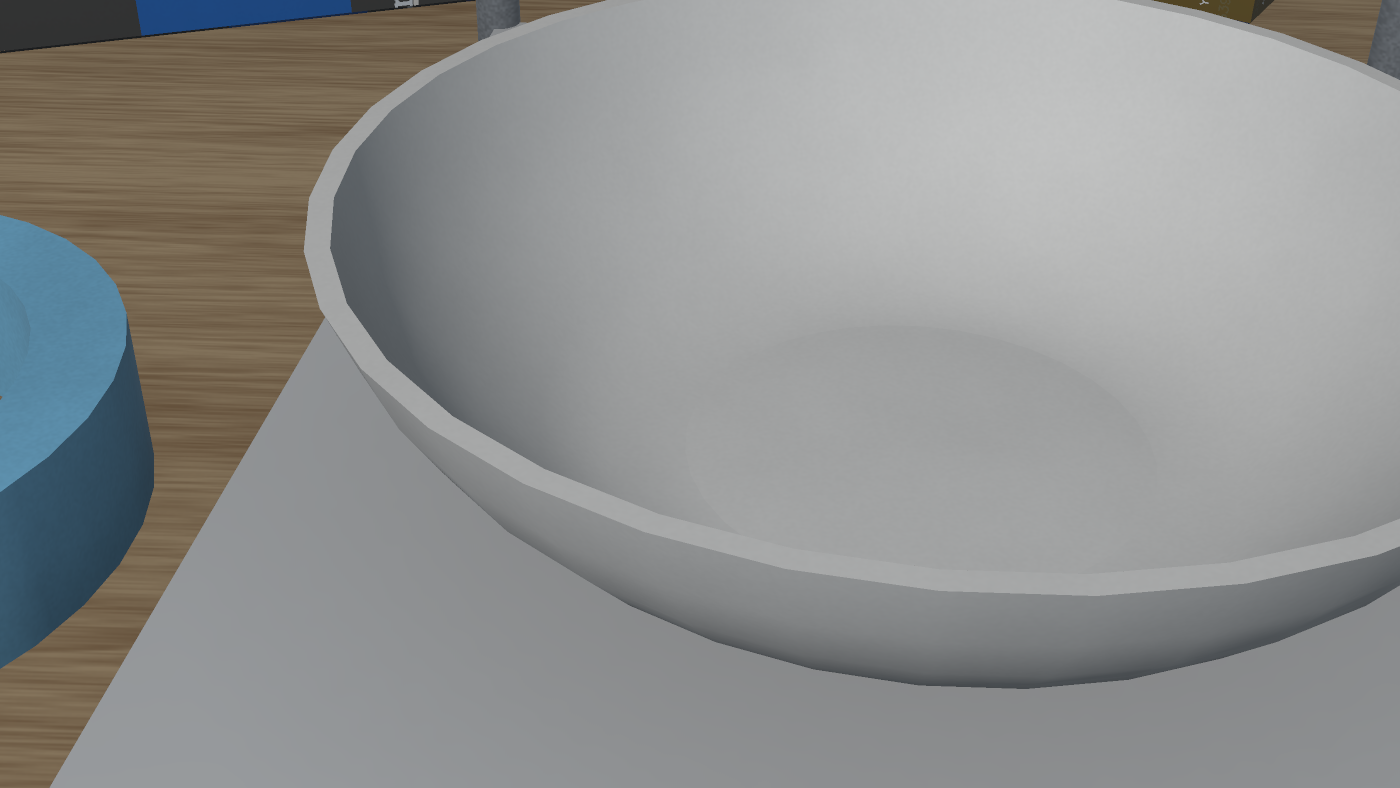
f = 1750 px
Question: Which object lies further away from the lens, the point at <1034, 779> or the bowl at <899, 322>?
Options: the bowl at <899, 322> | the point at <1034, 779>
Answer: the bowl at <899, 322>

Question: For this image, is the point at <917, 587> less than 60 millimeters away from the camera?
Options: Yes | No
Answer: No

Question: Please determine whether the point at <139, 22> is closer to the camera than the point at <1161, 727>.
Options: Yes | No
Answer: No

